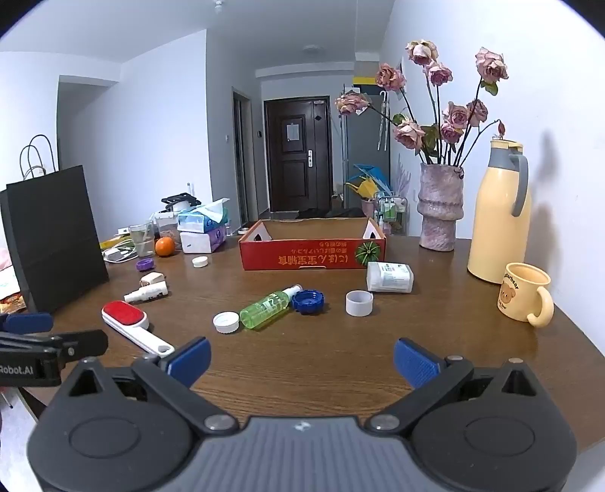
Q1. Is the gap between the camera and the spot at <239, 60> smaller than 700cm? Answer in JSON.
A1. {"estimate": true}

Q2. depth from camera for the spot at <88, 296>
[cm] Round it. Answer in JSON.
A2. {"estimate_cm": 53}

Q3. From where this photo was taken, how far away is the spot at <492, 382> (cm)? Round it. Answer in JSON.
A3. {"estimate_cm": 7}

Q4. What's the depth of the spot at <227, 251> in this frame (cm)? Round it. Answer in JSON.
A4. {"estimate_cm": 78}

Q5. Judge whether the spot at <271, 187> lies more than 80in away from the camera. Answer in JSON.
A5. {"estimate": true}

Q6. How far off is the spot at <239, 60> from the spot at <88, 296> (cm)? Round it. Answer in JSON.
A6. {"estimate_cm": 408}

